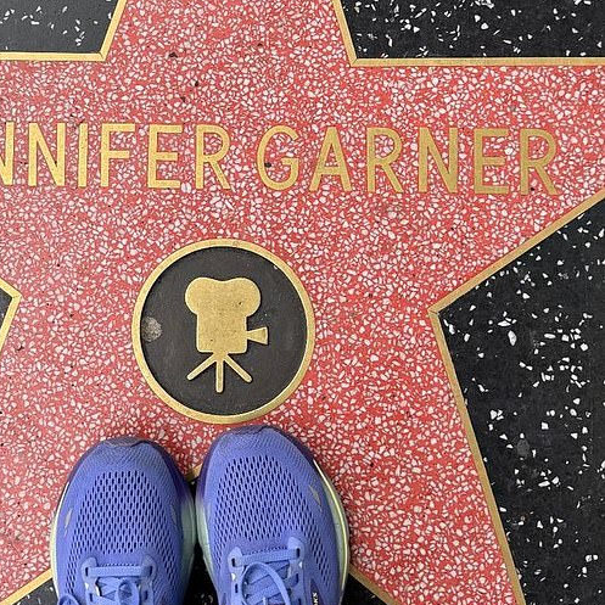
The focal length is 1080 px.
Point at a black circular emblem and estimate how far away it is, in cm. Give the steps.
Pixel: (223, 331)
Endpoints: (168, 258), (279, 404)
Size in pixels = √((279 - 168)² + (404 - 258)²) = 183 px
Actual size ≈ 14.3 cm
Depth = focal length × actual size / size in pixels = 1080 × 14.3 / 183 = 84.4 cm
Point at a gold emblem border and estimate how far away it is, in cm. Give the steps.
Pixel: (152, 376)
Endpoints: (184, 414), (262, 247)
Size in pixels = √((262 - 184)² + (414 - 247)²) = 184 px
Actual size ≈ 14.3 cm
Depth = focal length × actual size / size in pixels = 1080 × 14.3 / 184 = 83.9 cm
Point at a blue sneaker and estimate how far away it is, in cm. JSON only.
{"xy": [128, 601], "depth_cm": 80.6}
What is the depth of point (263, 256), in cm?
84.3
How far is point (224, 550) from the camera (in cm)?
82.1
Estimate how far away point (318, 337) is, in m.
0.838
